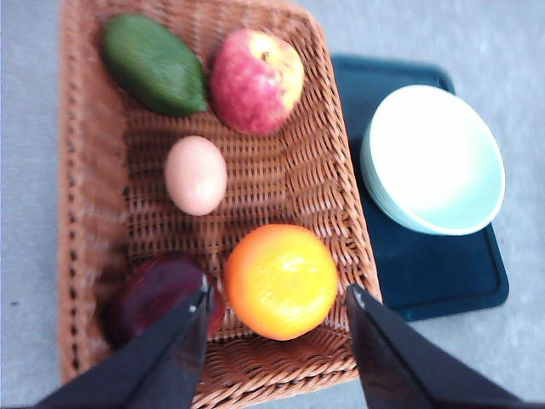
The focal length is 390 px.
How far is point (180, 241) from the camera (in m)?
0.291
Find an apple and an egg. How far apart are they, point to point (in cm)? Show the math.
Apple: at (256, 81), depth: about 27.2 cm
Egg: at (197, 175), depth: about 26.8 cm
Offset in the image plane: about 7.8 cm
Depth offset = 27.2 - 26.8 = 0.4 cm
Distance = sqrt(offset in the image plane^2 + depth offset^2) = sqrt(7.8^2 + 0.4^2) = 7.8 cm
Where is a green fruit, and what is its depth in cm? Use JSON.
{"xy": [154, 64], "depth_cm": 26.9}
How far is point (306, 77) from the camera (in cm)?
33.2
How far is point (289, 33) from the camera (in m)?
0.337
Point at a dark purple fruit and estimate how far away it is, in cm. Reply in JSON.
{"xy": [157, 294], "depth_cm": 21.8}
